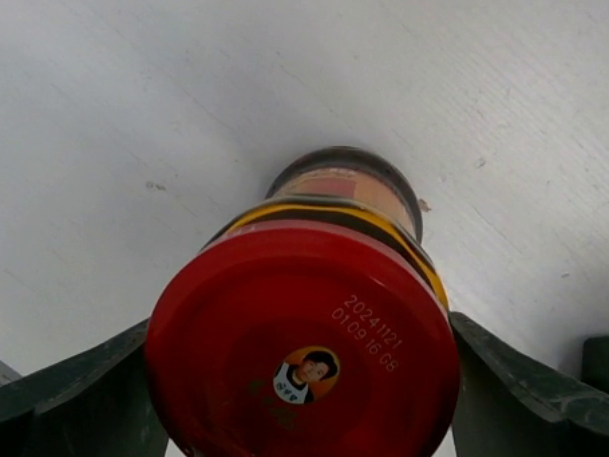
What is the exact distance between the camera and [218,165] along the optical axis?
9.25 inches

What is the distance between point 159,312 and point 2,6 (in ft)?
0.623

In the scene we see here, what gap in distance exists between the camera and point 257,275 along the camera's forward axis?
10.2 cm

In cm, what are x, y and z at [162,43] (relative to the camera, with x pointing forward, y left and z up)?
(22.5, 5.8, 7.6)

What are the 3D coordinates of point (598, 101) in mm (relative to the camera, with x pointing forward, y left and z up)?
(206, -117, 51)

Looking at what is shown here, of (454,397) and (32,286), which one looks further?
(32,286)

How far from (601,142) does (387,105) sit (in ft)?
0.291

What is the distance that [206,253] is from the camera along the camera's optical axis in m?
0.105

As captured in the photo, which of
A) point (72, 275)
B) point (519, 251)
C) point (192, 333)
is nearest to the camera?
point (192, 333)

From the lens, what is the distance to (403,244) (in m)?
0.120

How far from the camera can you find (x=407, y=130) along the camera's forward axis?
0.220 m

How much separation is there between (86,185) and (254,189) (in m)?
0.079

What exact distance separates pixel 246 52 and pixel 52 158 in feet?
0.335

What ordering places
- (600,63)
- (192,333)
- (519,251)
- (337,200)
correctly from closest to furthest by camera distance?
1. (192,333)
2. (337,200)
3. (600,63)
4. (519,251)

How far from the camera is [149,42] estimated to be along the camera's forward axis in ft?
0.739

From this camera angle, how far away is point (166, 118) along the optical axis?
0.763ft

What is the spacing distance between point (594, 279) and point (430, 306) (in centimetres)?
16.0

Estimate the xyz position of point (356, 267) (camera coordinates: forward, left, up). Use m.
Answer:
(0.100, -0.010, -0.007)

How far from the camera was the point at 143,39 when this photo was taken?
225 millimetres

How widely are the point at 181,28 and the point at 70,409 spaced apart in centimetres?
17.6

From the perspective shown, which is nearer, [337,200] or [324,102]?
[337,200]

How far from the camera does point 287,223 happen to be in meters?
0.105

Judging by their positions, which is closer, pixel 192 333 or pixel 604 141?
pixel 192 333
